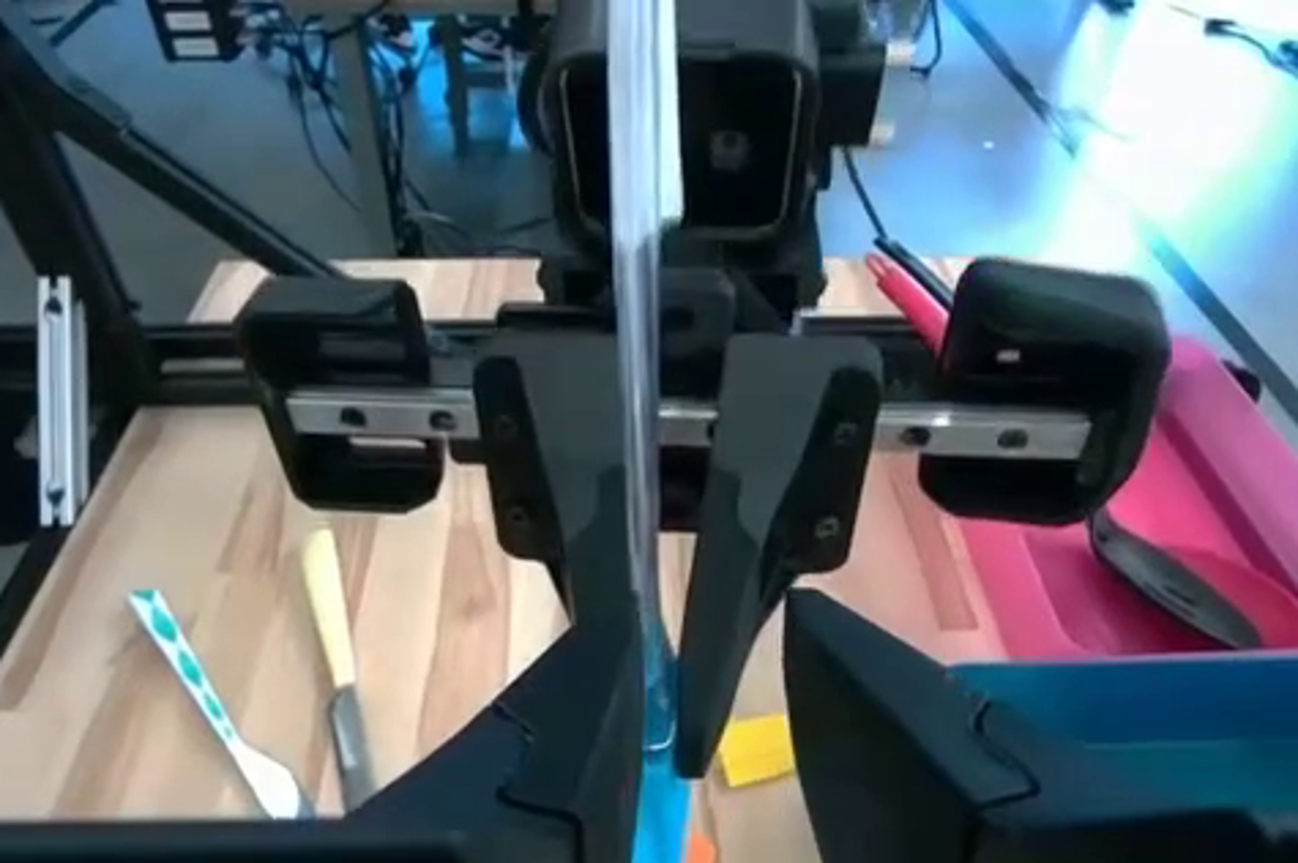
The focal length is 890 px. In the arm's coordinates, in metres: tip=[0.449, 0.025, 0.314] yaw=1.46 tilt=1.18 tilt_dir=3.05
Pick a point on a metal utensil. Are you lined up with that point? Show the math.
Metal utensil: at (280, 796)
Where the gripper would land if lowered vertically: (722, 755)
Gap right in the image ≈ -0.195 m
Gap up in the image ≈ 0.140 m, after correcting for the viewing angle (in raw pixels, the point is below the landing spot)
Image right, in the arm's axes = (cos(yaw), sin(yaw)) = (cos(1.46), sin(1.46)) = (0.111, 0.994)
Image up, in the arm's axes = (-sin(yaw), cos(yaw)) = (-0.994, 0.111)
Move = gap right * image right + gap up * image up = -0.195 * (0.111, 0.994) + 0.140 * (-0.994, 0.111) = (-0.161, -0.178) m
Target = tip + move = (0.449, 0.025) + (-0.161, -0.178) = (0.288, -0.153) m
Distance to move = sqrt((-0.161)^2 + (-0.178)^2) = 0.240 m
Lined up (within 0.02 m)? 0.240 >= 0.02, so no
